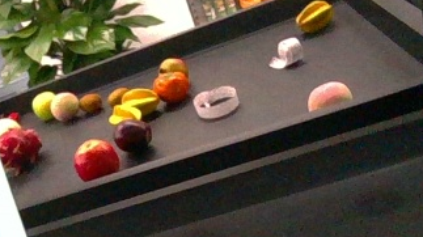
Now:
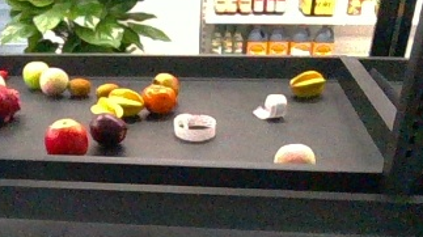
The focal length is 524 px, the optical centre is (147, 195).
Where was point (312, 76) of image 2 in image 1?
[316, 6]
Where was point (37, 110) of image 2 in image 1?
[58, 140]
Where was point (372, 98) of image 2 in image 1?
[388, 7]
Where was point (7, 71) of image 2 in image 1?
[17, 112]
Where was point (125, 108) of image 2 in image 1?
[141, 107]
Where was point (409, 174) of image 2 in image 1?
out of view
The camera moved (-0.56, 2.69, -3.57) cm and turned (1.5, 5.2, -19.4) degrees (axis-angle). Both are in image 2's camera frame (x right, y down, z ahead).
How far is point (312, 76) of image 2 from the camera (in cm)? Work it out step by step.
In image 1: (316, 6)
Lens distortion: small
With the camera's turn undone = (316, 6) rotated by (-1.5, -5.2, 19.4) degrees = (313, 83)
Shift in y = 83 - 76 = 7 px, too small to triangulate
Depth ≈ 139.9 cm
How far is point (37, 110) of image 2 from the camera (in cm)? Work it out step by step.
In image 1: (58, 140)
Lens distortion: small
With the camera's turn undone = (58, 140) rotated by (-1.5, -5.2, 19.4) degrees = (31, 118)
Shift in y = 118 - 110 = 8 px, too small to triangulate
Depth ≈ 138.9 cm
